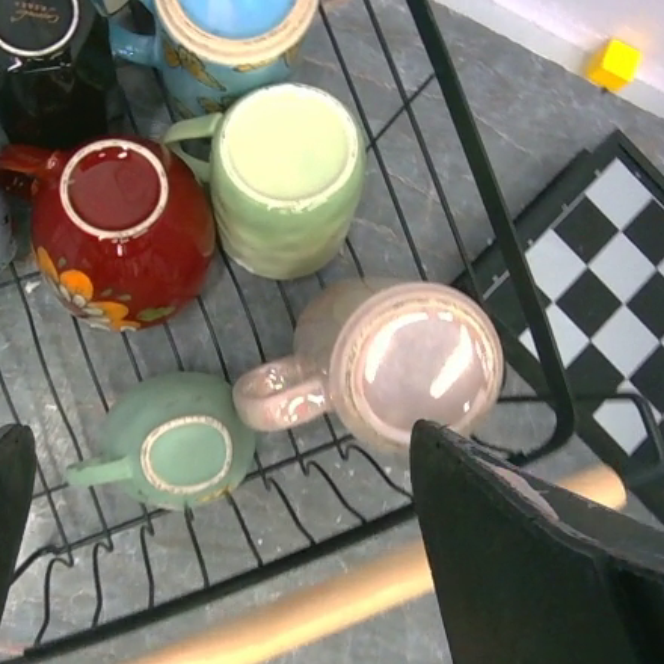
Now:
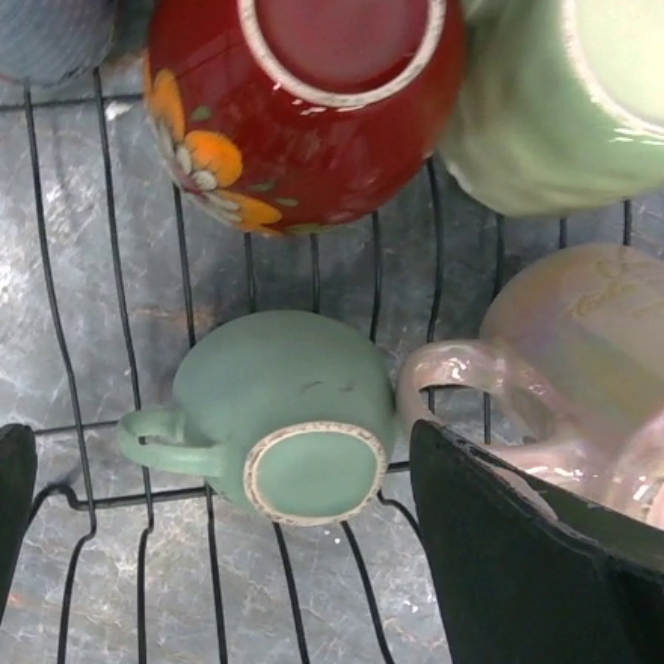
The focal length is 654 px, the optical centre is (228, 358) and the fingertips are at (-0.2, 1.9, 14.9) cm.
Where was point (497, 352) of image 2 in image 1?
[295, 362]
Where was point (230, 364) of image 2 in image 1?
[124, 409]
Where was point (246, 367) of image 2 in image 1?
[133, 406]
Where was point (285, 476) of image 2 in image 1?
[170, 460]
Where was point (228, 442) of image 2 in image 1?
[130, 452]
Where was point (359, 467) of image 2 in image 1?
[216, 442]
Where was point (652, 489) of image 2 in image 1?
[347, 384]
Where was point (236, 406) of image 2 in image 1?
[131, 429]
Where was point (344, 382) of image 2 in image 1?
[195, 396]
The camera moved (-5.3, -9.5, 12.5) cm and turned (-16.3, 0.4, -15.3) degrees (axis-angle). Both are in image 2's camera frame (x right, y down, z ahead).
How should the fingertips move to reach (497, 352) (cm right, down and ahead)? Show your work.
Match in image 1: (295, 362)
Lens distortion: small
With the camera's turn undone = (295, 362) rotated by (16.3, -0.4, 15.3) degrees = (315, 191)
Parallax in x = 315 - 497 = -182 px
Pixels from centre = 315 - 228 = 87 px
Depth = (focal length * move right - pixels from centre * move ahead) / parallax = (654 * (-5.3) - 87 * 12.5) / (-182) = (-3466.2 - 1087.5) / (-182) = -4553.7 / (-182) = 25.0 cm
Right of the camera = (x - centre x) * depth / focal length = (497 - 228) * 25.0 / 654 = 10.3 cm
Down from the camera = (y - centre y) * depth / focal length = (352 - 358) * 25.0 / 654 = -0.2 cm
Offset = (right, down, depth) - fingertips = (10.3, -0.2, 25.0) - (-0.2, 1.9, 14.9) = (10.5, -2.1, 10.1) cm
Would closing now pinch that exact spot? no
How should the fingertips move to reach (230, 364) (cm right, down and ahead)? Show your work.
Match in image 1: (124, 409)
Lens distortion: small
With the camera's turn undone = (124, 409) rotated by (16.3, -0.4, 15.3) degrees = (132, 192)
Parallax in y = 192 - 364 = -172 px
Pixels from centre = 192 - 358 = -166 px
Depth = (focal length * move down - pixels from centre * move ahead) / parallax = (654 * (-9.5) - (-166) * 12.5) / (-172) = (-6213 - (-2075)) / (-172) = -4138 / (-172) = 24.1 cm
Right of the camera = (x - centre x) * depth / focal length = (230 - 228) * 24.1 / 654 = 0.1 cm
Down from the camera = (y - centre y) * depth / focal length = (364 - 358) * 24.1 / 654 = 0.2 cm
Offset = (right, down, depth) - fingertips = (0.1, 0.2, 24.1) - (-0.2, 1.9, 14.9) = (0.3, -1.7, 9.2) cm
Would closing now pinch that exact spot? no
